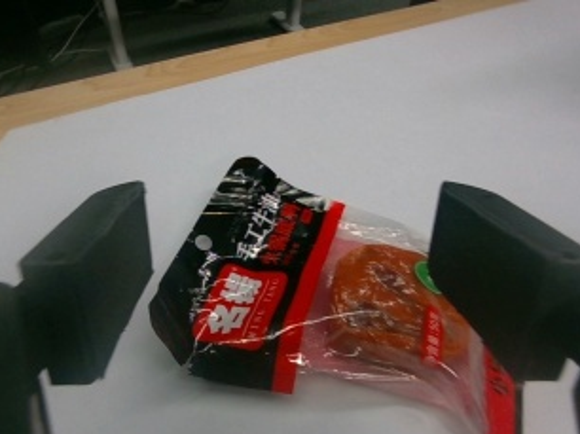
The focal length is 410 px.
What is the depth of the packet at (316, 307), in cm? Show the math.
Actual size: about 14.8 cm
Endpoints: (182, 247), (514, 397)
Apparent size = sqrt((514 - 182)^2 + (397 - 247)^2) = 364 px
Depth = focal length * actual size / apparent size = 410 * 14.8 / 364 = 16.7 cm
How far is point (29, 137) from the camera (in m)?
0.267
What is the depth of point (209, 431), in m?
0.154
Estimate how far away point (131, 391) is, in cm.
16.2
